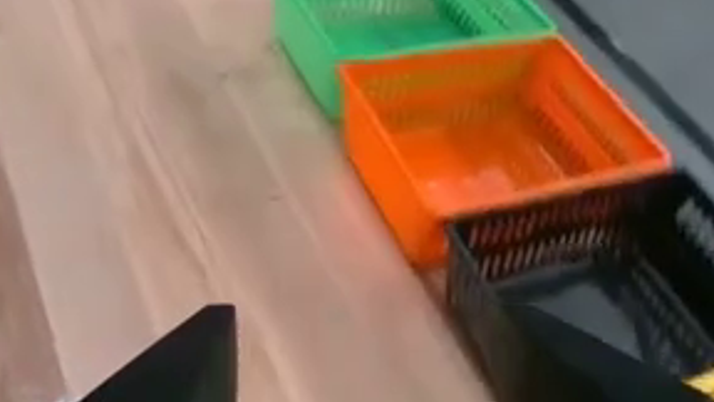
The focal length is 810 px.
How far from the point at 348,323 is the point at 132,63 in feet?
0.71

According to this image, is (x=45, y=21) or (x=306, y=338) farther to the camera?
(x=45, y=21)

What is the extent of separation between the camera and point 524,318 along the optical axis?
0.10 metres

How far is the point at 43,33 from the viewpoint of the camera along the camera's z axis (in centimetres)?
48.1

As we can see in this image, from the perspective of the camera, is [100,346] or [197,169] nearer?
[100,346]

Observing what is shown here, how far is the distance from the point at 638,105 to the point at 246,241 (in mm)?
1866

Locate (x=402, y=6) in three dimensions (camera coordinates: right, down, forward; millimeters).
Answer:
(31, -136, 562)

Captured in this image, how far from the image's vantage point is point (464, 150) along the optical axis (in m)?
0.49

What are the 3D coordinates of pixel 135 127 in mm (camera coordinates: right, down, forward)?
(-126, -41, 445)

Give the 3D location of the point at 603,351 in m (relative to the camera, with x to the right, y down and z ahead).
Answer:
(0.027, 0.016, 0.090)

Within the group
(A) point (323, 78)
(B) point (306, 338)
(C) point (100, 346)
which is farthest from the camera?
(A) point (323, 78)

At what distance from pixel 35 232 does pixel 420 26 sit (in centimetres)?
30.7

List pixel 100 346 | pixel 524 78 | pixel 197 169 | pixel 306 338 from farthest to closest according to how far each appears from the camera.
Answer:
pixel 524 78, pixel 197 169, pixel 306 338, pixel 100 346

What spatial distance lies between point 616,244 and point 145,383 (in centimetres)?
41.0

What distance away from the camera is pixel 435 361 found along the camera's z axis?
0.39m

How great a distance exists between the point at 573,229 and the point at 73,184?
262 millimetres

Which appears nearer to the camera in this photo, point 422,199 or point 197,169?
point 422,199

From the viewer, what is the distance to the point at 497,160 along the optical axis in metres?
0.49

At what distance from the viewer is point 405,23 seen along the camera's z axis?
567 mm

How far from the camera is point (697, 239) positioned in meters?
0.43

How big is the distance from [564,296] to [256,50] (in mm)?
243

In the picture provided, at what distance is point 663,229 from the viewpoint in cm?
44.5

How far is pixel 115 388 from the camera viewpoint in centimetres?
7.6
